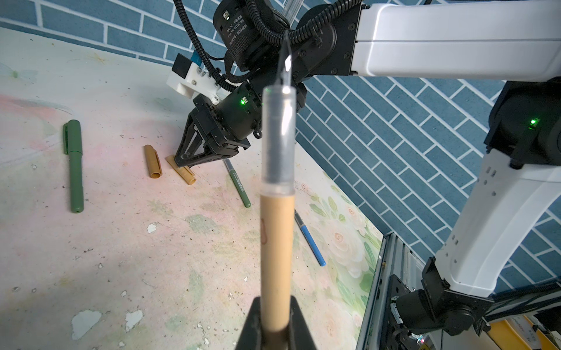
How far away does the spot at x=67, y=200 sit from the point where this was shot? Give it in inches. ~8.7 inches
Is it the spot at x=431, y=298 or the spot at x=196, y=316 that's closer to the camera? the spot at x=196, y=316
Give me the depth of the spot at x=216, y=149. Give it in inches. ~10.1 inches
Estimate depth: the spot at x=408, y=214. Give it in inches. ~24.7 inches
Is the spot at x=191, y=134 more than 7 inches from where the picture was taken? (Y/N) Y
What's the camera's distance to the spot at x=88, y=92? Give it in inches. ~12.9 inches
